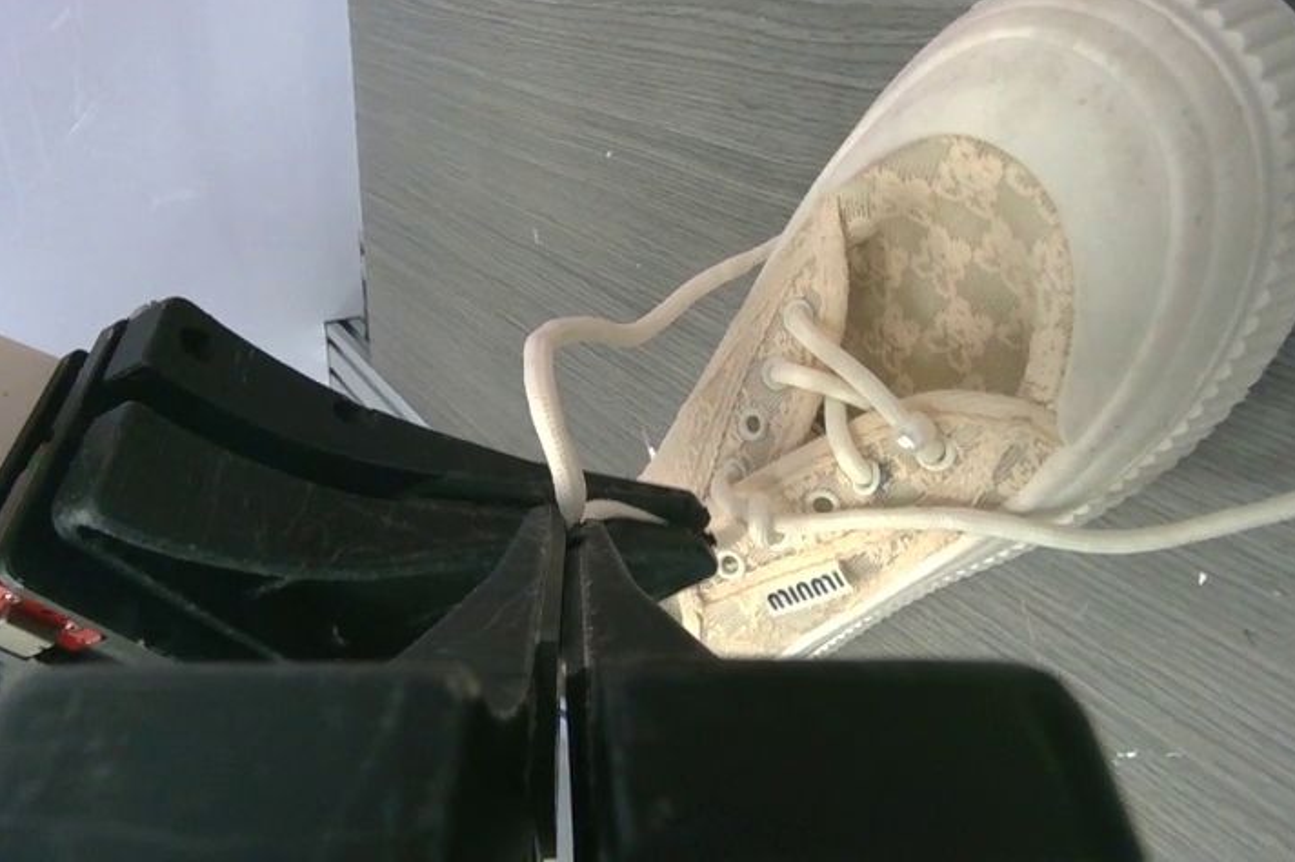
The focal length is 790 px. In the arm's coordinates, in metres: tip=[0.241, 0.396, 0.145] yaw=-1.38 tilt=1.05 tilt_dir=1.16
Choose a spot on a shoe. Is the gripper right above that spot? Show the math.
Shoe: at (1044, 257)
Where the gripper would land: (834, 444)
Error right in the picture ≈ 0.040 m
Error up in the picture ≈ 0.050 m
Picture right, in the arm's axes = (cos(yaw), sin(yaw)) = (cos(-1.38), sin(-1.38)) = (0.190, -0.982)
Picture up, in the arm's axes = (-sin(yaw), cos(yaw)) = (0.982, 0.190)
Move = error right × picture right + error up × picture up = 0.040 × (0.190, -0.982) + 0.050 × (0.982, 0.190) = (0.057, -0.030) m
Goal = tip + move = (0.241, 0.396) + (0.057, -0.030) = (0.298, 0.366) m
Length of the move = √(0.057² + (-0.030)²) = 0.064 m
Lined up (within 0.02 m)? 0.064 ≥ 0.02, so no
